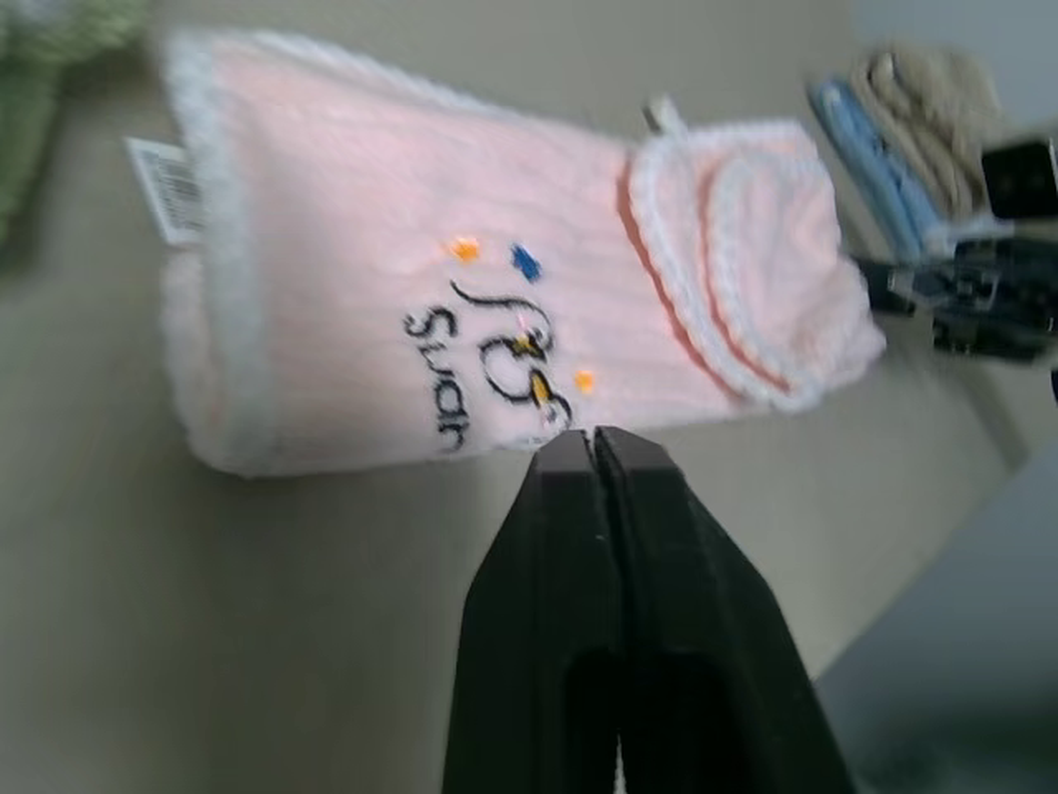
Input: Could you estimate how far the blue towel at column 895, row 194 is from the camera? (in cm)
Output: 46.9 cm
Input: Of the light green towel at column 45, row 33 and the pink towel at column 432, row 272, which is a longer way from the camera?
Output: the pink towel
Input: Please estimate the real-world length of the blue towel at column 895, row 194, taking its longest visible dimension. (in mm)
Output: 147 mm
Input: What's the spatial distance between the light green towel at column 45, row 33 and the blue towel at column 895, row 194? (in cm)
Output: 50.2 cm
